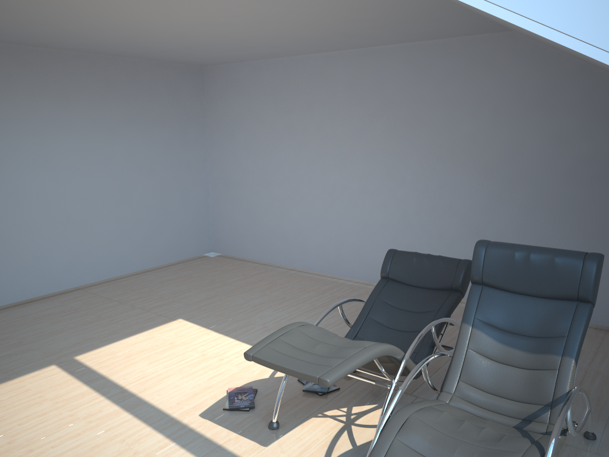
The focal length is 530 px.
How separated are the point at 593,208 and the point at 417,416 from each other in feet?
11.5

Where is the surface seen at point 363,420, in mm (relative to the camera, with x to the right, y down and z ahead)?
(406, 1328, 3653)

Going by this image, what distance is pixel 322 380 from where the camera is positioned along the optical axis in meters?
2.79

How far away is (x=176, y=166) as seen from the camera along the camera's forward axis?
7802mm

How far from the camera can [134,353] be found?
4798 mm

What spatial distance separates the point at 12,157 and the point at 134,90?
6.13 ft

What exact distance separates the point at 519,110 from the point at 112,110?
4.94 metres

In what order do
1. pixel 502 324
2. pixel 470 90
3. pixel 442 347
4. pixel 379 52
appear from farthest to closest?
pixel 379 52, pixel 470 90, pixel 442 347, pixel 502 324

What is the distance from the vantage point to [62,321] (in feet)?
18.5

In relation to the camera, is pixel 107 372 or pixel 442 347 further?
pixel 107 372

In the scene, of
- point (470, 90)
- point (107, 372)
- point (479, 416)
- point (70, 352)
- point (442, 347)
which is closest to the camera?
point (479, 416)

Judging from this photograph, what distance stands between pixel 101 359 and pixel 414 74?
4426mm

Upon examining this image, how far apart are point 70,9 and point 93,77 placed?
2.57 metres

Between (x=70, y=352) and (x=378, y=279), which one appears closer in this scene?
(x=70, y=352)

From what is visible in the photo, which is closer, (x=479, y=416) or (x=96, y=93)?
(x=479, y=416)

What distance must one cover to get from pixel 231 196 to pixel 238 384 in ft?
14.2

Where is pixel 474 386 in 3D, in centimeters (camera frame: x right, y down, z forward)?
(102, 94, 314)

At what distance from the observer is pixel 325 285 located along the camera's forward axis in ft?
22.4

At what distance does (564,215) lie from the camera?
529cm

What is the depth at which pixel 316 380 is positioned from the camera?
2822 millimetres

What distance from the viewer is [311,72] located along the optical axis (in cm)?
686

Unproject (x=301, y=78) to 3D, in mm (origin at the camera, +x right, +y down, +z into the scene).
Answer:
(-43, -1976, 6967)

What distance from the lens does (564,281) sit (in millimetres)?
3118
